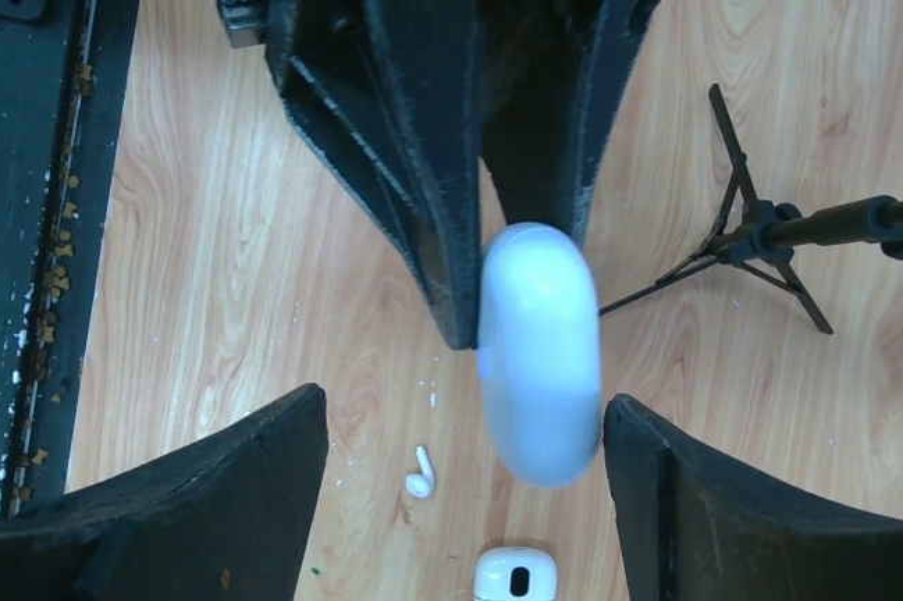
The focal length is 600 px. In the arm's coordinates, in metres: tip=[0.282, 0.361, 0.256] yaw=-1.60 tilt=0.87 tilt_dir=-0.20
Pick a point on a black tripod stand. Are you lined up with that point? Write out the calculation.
Black tripod stand: pixel (881, 221)
Going straight down, the gripper lands at: (409, 351)
Error right in the image ≈ 0.193 m
Error up in the image ≈ 0.062 m
Image right, in the arm's axes = (cos(yaw), sin(yaw)) = (cos(-1.60), sin(-1.60)) = (-0.029, -1.000)
Image up, in the arm's axes = (-sin(yaw), cos(yaw)) = (1.000, -0.029)
Move = error right × image right + error up × image up = 0.193 × (-0.029, -1.000) + 0.062 × (1.000, -0.029) = (0.056, -0.195) m
New position = tip + move = (0.282, 0.361) + (0.056, -0.195) = (0.338, 0.166) m
Length of the move = √(0.056² + (-0.195)²) = 0.203 m
Lined up (within 0.02 m)? 0.203 ≥ 0.02, so no
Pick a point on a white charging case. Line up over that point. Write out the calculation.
White charging case: pixel (536, 313)
Going straight down, the gripper lands at: (409, 351)
Error right in the image ≈ 0.014 m
Error up in the image ≈ 0.022 m
Image right, in the arm's axes = (cos(yaw), sin(yaw)) = (cos(-1.60), sin(-1.60)) = (-0.029, -1.000)
Image up, in the arm's axes = (-sin(yaw), cos(yaw)) = (1.000, -0.029)
Move = error right × image right + error up × image up = 0.014 × (-0.029, -1.000) + 0.022 × (1.000, -0.029) = (0.022, -0.015) m
New position = tip + move = (0.282, 0.361) + (0.022, -0.015) = (0.304, 0.346) m
Length of the move = √(0.022² + (-0.015)²) = 0.027 m
Lined up already (within 0.02 m)? 0.027 ≥ 0.02, so no
